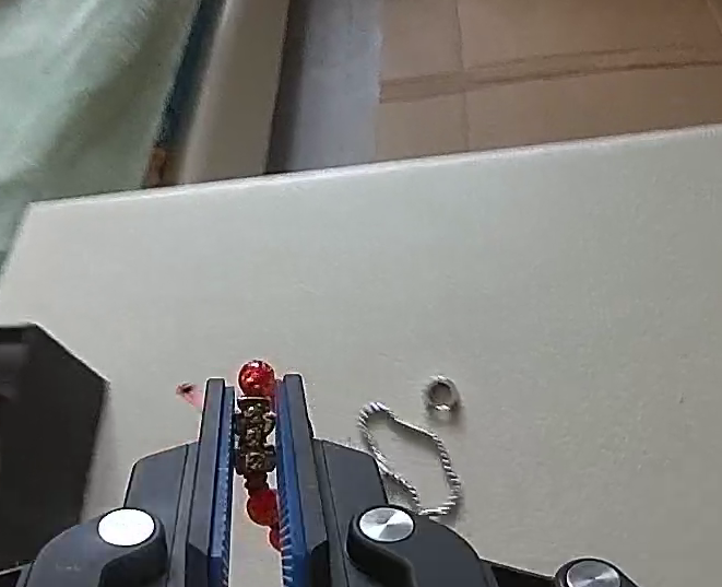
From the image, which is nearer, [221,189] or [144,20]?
[221,189]

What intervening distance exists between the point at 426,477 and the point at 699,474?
3.94 inches

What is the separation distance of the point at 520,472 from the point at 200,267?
0.17m

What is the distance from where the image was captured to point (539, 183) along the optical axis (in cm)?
28.9

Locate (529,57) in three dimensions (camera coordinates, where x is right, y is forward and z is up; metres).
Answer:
(0.262, 0.943, 0.344)

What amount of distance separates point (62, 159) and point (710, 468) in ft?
1.36

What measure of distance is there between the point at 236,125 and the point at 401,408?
0.55 meters

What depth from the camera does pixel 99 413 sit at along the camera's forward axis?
0.920ft

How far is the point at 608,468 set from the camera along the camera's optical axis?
222 millimetres

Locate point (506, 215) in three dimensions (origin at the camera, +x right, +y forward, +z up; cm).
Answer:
(6.3, 28.5, 3.2)

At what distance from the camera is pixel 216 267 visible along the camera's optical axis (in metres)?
0.31

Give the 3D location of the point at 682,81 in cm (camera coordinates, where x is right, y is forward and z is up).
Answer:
(46.9, 84.7, 28.4)

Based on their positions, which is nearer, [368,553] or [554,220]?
[368,553]

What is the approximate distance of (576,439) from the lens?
23.1 centimetres

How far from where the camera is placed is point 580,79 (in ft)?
2.94

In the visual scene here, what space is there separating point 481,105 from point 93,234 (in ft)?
2.29

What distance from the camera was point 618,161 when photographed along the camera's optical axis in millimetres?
282

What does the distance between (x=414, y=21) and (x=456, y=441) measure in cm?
94.4

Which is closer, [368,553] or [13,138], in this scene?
[368,553]

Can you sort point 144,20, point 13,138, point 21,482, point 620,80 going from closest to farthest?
1. point 21,482
2. point 13,138
3. point 144,20
4. point 620,80

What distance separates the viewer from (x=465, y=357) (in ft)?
0.85

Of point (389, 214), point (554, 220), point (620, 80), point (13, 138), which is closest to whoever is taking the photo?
point (554, 220)

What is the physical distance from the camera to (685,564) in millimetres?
196
